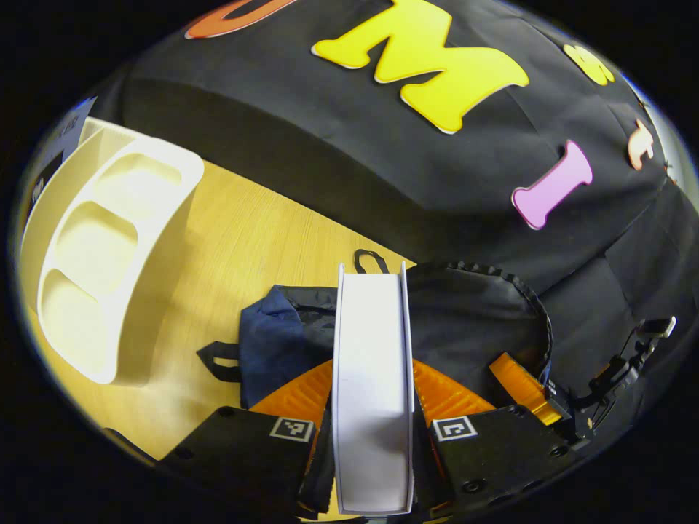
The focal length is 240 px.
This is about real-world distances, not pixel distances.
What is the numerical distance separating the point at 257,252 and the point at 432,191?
0.38 m

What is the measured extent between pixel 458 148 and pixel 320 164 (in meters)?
0.28

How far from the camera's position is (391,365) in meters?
0.10

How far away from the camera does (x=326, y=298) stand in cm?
32.8

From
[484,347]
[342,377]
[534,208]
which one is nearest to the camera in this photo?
[342,377]

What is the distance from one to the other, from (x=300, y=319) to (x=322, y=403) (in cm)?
20.9

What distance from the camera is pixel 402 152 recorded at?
392mm

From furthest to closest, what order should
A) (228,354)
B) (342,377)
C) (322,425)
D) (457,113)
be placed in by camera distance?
(457,113)
(228,354)
(342,377)
(322,425)

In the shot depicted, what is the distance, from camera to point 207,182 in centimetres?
36.2

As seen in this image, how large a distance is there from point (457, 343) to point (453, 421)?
116 millimetres

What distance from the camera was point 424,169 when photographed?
0.42 meters

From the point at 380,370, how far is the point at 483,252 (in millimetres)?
583

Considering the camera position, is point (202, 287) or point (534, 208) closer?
point (202, 287)

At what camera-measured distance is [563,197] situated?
1.167 feet

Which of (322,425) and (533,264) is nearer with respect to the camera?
(322,425)

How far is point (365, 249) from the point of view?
1.832 ft

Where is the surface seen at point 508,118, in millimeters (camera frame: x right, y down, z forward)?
(310, -338, 295)

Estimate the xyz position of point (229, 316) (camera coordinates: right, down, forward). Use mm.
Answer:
(-167, 84, 279)

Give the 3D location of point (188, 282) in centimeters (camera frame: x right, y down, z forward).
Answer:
(-22.7, 3.0, 26.6)

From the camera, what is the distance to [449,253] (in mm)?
606

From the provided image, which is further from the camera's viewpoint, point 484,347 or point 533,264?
point 533,264

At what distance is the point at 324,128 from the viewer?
0.35 meters

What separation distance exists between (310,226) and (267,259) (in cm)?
14.8
